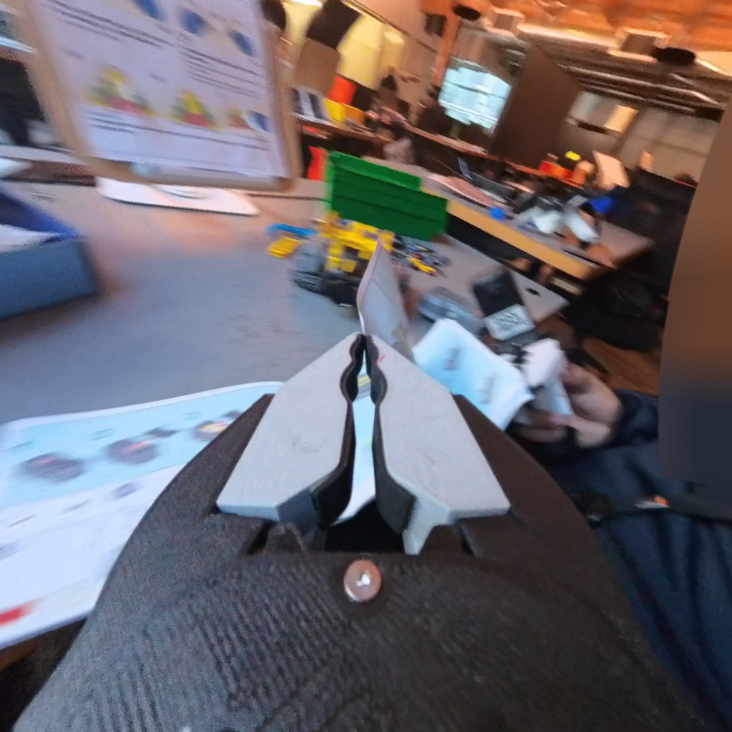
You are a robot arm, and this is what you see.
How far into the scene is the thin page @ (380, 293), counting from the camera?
The depth is 180 mm.
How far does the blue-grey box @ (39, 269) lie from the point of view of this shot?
260 mm from the camera.
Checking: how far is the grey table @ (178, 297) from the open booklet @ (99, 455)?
That's roughly 197 mm.
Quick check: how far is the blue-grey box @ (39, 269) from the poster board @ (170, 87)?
roughly 333 mm
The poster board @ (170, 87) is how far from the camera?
415 mm from the camera.
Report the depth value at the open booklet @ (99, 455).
Its depth is about 196 mm.
